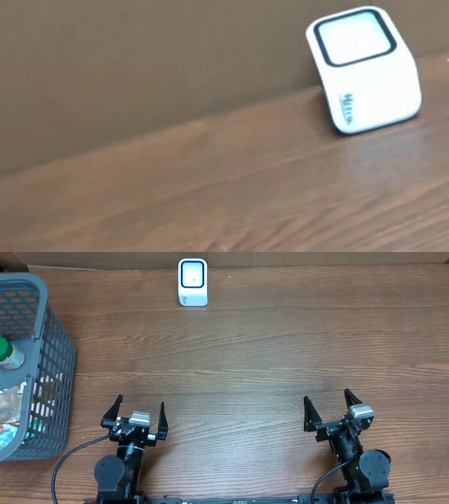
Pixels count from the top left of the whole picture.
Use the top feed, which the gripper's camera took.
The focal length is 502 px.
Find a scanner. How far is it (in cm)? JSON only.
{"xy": [363, 68], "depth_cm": 47.6}
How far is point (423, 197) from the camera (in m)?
0.388
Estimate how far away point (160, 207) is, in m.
0.471
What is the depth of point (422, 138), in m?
0.460
